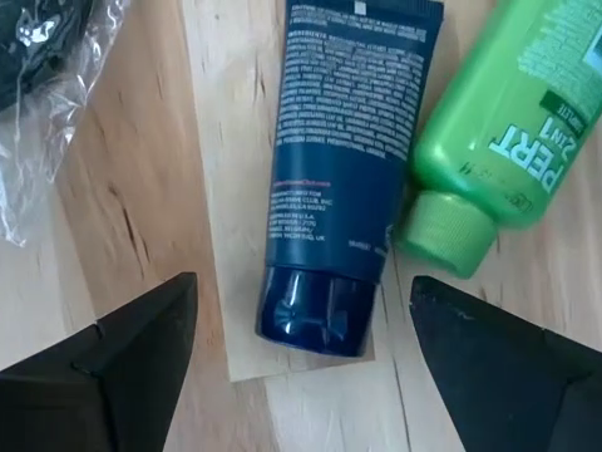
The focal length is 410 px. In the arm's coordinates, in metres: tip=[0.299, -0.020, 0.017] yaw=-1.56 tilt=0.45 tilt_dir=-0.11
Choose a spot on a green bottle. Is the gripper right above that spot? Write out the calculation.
Green bottle: pixel (528, 119)
Where the gripper would land: (306, 300)
Offset right in the picture ≈ 0.050 m
Offset up in the picture ≈ 0.043 m
Picture right, in the arm's axes = (cos(yaw), sin(yaw)) = (cos(-1.56), sin(-1.56)) = (0.011, -1.000)
Picture up, in the arm's axes = (-sin(yaw), cos(yaw)) = (1.000, 0.011)
Move = offset right · picture right + offset up · picture up = 0.050 · (0.011, -1.000) + 0.043 · (1.000, 0.011) = (0.044, -0.050) m
New position = tip + move = (0.299, -0.020) + (0.044, -0.050) = (0.343, -0.070) m
Distance to move = √(0.044² + (-0.050)²) = 0.067 m
Lined up (within 0.02 m)? 0.067 ≥ 0.02, so no
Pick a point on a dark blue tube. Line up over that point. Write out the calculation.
Dark blue tube: pixel (341, 188)
Where the gripper would land: (306, 300)
Offset right in the picture ≈ 0.006 m
Offset up in the picture ≈ 0.027 m
Picture right, in the arm's axes = (cos(yaw), sin(yaw)) = (cos(-1.56), sin(-1.56)) = (0.011, -1.000)
Picture up, in the arm's axes = (-sin(yaw), cos(yaw)) = (1.000, 0.011)
Move = offset right · picture right + offset up · picture up = 0.006 · (0.011, -1.000) + 0.027 · (1.000, 0.011) = (0.027, -0.006) m
New position = tip + move = (0.299, -0.020) + (0.027, -0.006) = (0.326, -0.026) m
Distance to move = √(0.027² + (-0.006)²) = 0.028 m
Already lined up (within 0.02 m)? 0.028 ≥ 0.02, so no
